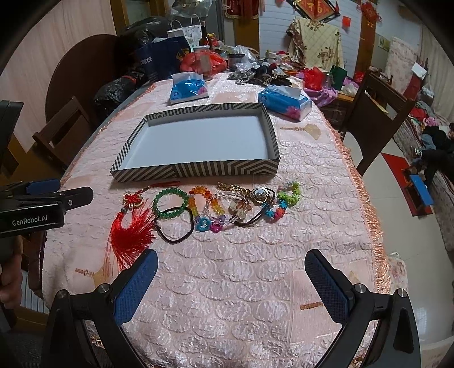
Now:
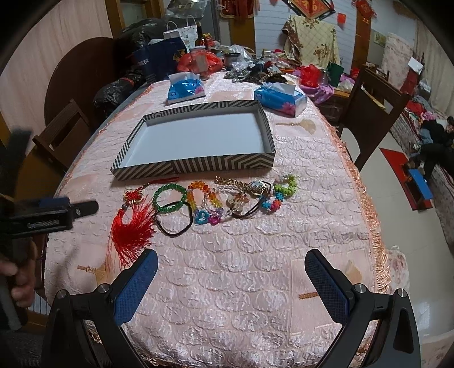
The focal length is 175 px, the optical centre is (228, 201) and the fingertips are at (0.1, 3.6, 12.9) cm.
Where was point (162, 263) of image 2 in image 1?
[161, 270]
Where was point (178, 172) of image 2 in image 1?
[179, 176]
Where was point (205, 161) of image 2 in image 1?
[207, 165]
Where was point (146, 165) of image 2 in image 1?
[147, 167]
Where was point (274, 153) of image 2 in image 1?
[278, 159]
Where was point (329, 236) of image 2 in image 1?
[332, 247]
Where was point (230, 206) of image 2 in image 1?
[232, 213]
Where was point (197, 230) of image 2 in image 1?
[198, 237]
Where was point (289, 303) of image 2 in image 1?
[290, 313]
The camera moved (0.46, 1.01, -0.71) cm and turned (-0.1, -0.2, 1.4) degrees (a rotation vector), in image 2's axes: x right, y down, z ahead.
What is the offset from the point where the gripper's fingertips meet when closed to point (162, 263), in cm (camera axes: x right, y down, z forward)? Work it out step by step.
Same point in image 1: (161, 270)
Lens distortion: too large to triangulate
Depth by eye ≈ 22.7 cm
Right of the camera ≈ -9.5 cm
Down from the camera ≈ 8.9 cm
Offset = (right, down, depth) - fingertips = (-9.5, 8.9, 22.7) - (0.1, 3.6, 12.9) = (-9.6, 5.3, 9.8) cm
Between the fingers? no
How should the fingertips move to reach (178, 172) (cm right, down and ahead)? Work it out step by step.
Same point in image 1: (179, 176)
Lens distortion: small
Corrected for the turn = (179, 176) rotated by (0.1, 0.2, -1.4) degrees = (179, 177)
Disparity in y = 177 - 172 = 5 px, too small to triangulate
Depth by eye ≈ 31.5 cm
Right of the camera ≈ -9.4 cm
Down from the camera ≈ -5.3 cm
Offset = (right, down, depth) - fingertips = (-9.4, -5.3, 31.5) - (0.1, 3.6, 12.9) = (-9.5, -8.9, 18.6) cm
Between the fingers? no
